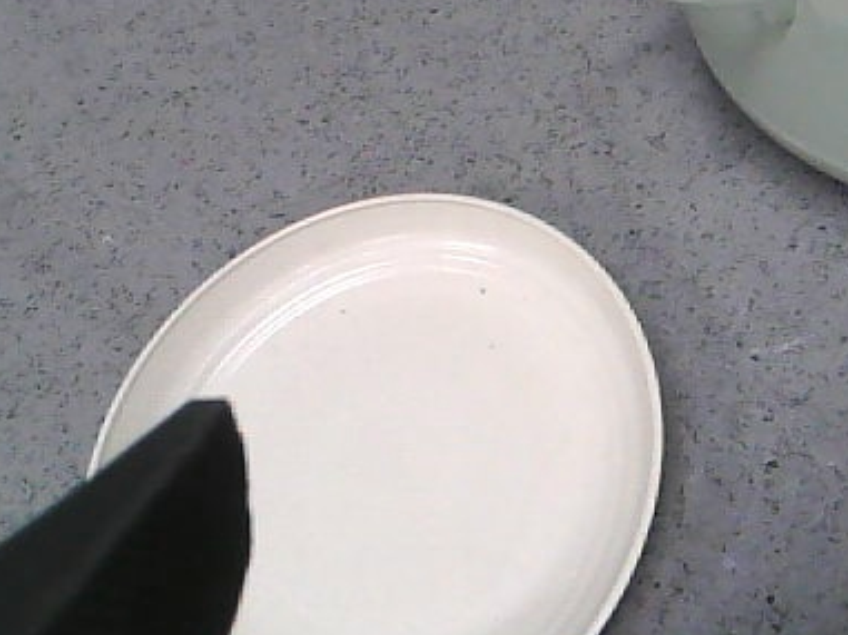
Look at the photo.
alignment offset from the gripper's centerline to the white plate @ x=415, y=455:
left: 2 inches / down: 6 inches
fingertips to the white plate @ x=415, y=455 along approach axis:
9 inches
